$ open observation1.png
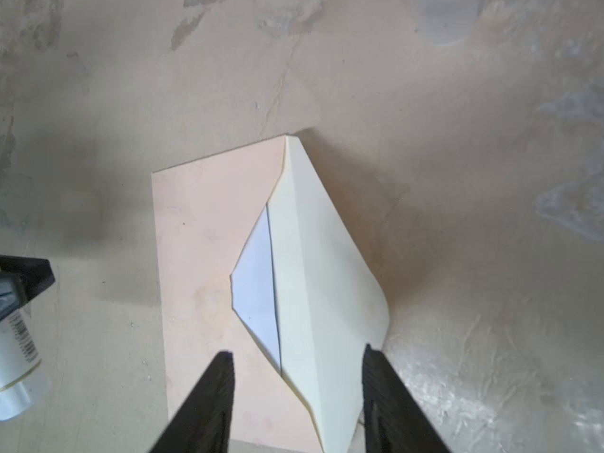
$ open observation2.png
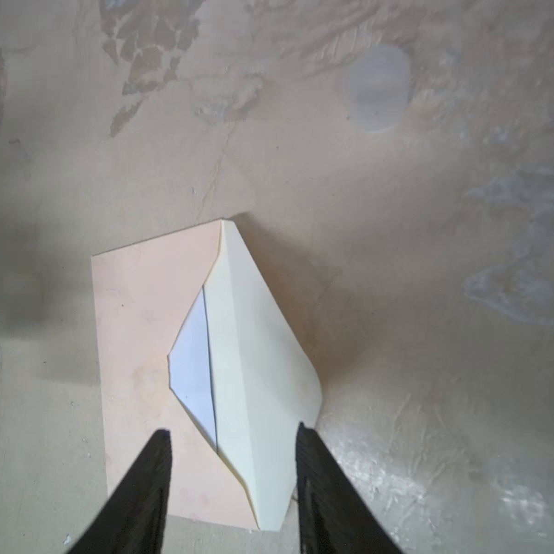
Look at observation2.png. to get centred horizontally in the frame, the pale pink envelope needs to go right.
